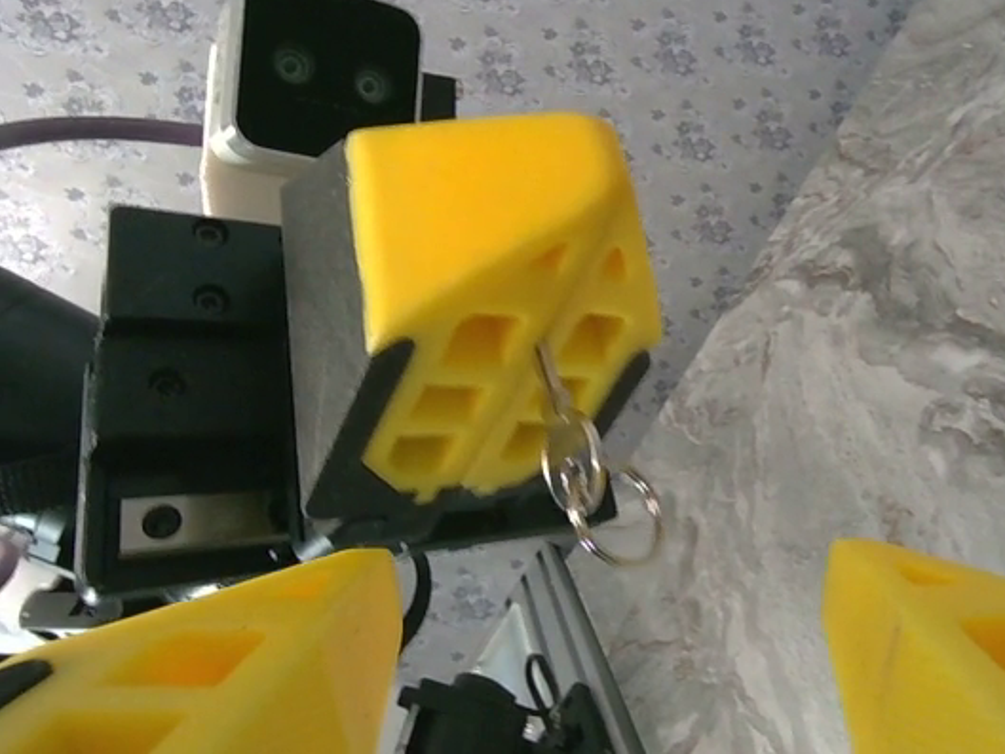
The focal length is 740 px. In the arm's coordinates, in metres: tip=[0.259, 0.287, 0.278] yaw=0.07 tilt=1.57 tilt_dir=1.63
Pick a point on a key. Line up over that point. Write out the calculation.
Key: pixel (553, 384)
Going straight down, the gripper lands: below the image
Gap right in the image ~ 0.006 m
Gap up in the image ~ 0.025 m
Image right, in the arm's axes = (cos(yaw), sin(yaw)) = (cos(0.07), sin(0.07)) = (0.998, 0.070)
Image up, in the arm's axes = (-sin(yaw), cos(yaw)) = (-0.070, 0.998)
Move = gap right * image right + gap up * image up = 0.006 * (0.998, 0.070) + 0.025 * (-0.070, 0.998) = (0.004, 0.025) m
Goal = tip + move = (0.259, 0.287) + (0.004, 0.025) = (0.263, 0.312) m
Length of the move = sqrt(0.004**2 + 0.025**2) = 0.025 m
Lined up already (within 0.02 m)? 0.025 >= 0.02, so no
